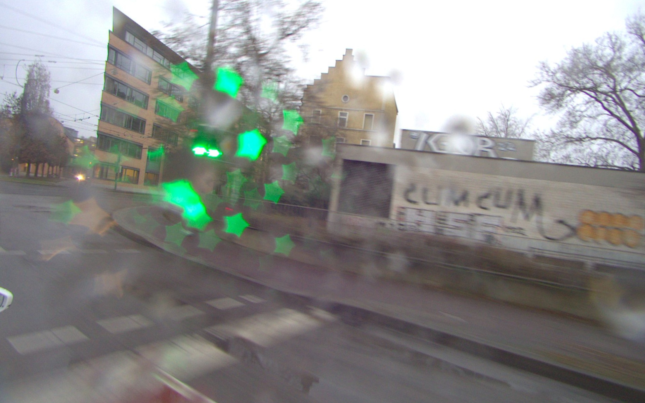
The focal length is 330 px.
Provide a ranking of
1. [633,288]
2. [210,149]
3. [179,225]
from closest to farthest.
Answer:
[633,288]
[210,149]
[179,225]

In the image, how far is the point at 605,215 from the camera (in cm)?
1619

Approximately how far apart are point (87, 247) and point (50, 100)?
2007 inches

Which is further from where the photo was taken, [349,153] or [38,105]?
[38,105]

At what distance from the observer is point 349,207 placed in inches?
922

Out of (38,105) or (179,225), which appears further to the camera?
(38,105)

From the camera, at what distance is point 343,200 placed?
19.2 meters

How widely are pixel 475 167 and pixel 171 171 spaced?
50.7 metres

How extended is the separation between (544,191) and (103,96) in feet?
155

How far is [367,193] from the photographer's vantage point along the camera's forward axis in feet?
76.0

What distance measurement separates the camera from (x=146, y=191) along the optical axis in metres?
50.1

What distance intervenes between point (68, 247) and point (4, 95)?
40.6 metres

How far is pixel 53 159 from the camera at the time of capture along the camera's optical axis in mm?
43778

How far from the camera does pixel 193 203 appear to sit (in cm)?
1055

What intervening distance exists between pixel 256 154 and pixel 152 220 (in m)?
4.90

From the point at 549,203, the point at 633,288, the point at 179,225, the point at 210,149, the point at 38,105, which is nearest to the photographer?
the point at 633,288

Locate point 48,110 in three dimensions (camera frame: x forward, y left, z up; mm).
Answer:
(44304, 36762, 12859)

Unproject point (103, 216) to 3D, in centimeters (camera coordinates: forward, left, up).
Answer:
(1351, 896, -25)

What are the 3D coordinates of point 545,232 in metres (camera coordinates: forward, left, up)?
(16.71, -11.16, -1.07)

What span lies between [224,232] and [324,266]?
3871mm

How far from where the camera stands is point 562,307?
6.34m

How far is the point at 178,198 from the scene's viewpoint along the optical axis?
13.8 m

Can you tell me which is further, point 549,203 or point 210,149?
point 549,203
